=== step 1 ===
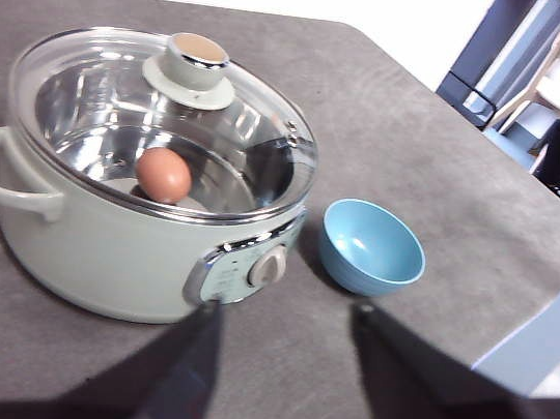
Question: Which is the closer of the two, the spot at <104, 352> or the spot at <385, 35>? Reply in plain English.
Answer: Of the spot at <104, 352> and the spot at <385, 35>, the one in front from the camera's view is the spot at <104, 352>.

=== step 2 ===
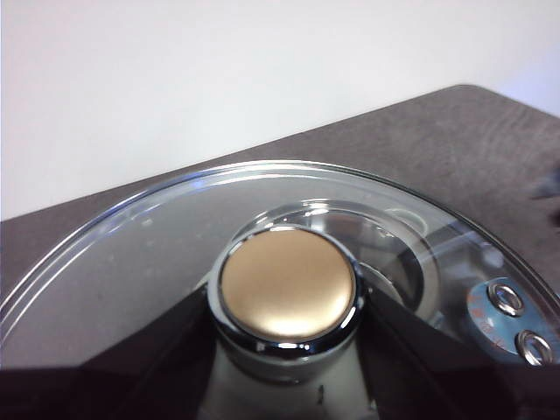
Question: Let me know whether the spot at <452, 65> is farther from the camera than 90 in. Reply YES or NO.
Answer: NO

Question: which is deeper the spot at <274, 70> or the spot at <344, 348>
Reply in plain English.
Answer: Measured from the camera, the farther of the spot at <274, 70> and the spot at <344, 348> is the spot at <274, 70>.

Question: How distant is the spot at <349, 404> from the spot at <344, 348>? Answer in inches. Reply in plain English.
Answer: A straight line from the spot at <344, 348> to the spot at <349, 404> would be 0.9 in long.

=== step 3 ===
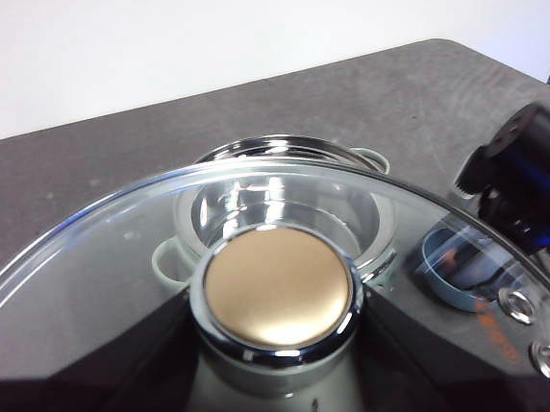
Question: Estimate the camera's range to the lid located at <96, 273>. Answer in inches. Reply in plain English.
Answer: The photo places the lid located at <96, 273> at a depth of 6.7 in.

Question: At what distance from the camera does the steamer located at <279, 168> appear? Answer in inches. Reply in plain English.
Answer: The photo places the steamer located at <279, 168> at a depth of 7.6 in.

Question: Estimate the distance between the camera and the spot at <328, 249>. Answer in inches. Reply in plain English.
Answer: Seen from the camera, the spot at <328, 249> lies at a depth of 4.3 in.

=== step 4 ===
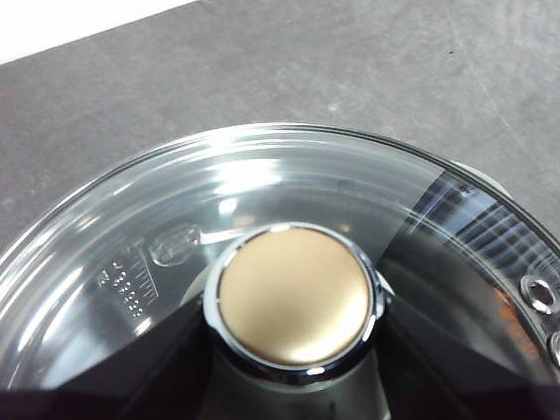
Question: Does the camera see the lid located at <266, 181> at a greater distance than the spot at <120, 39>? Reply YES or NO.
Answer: NO

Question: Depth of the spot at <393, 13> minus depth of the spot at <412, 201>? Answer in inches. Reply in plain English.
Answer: From the camera, the spot at <393, 13> is more distant than the spot at <412, 201> by 15.6 in.

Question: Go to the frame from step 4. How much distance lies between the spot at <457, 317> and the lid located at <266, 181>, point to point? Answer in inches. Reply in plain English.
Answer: As the crow flies, the spot at <457, 317> to the lid located at <266, 181> is 3.7 in.

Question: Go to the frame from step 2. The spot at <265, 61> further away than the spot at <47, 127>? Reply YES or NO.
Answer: YES

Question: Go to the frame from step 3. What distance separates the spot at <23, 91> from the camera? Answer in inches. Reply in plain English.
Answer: The distance between the lens and the spot at <23, 91> is 30.0 in.

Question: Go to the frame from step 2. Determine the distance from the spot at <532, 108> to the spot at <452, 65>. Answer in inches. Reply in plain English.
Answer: The actual distance between the spot at <532, 108> and the spot at <452, 65> is close to 9.0 in.

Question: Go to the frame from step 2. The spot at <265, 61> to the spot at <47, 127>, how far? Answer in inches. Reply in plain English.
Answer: Between the spot at <265, 61> and the spot at <47, 127>, the distance is 16.7 in.

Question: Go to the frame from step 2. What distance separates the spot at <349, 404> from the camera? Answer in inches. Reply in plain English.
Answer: The spot at <349, 404> is at a depth of 4.3 in.

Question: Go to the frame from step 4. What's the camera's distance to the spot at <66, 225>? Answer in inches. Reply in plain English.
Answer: As far as I can tell, the spot at <66, 225> is 6.8 in from the camera.

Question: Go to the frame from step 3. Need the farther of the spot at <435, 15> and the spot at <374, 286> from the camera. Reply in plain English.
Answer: For the spot at <435, 15> versus the spot at <374, 286>, the deeper object is the spot at <435, 15>.

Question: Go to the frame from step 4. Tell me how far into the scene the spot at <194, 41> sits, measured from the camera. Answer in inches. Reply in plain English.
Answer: The z-distance from the camera to the spot at <194, 41> is 21.3 in.

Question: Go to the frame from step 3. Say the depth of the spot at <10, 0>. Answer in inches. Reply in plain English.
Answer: The distance between the lens and the spot at <10, 0> is 26.3 in.

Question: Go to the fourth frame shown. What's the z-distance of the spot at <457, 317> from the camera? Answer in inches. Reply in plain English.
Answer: The camera sees the spot at <457, 317> at a depth of 6.6 in.

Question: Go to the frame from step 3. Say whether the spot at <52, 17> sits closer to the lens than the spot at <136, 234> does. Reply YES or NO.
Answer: NO

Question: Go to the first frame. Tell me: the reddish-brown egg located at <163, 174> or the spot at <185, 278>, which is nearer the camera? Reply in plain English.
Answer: Out of the reddish-brown egg located at <163, 174> and the spot at <185, 278>, closest to the camera is the spot at <185, 278>.

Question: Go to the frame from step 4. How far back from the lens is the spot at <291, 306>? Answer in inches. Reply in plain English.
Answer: The spot at <291, 306> is at a depth of 4.0 in.

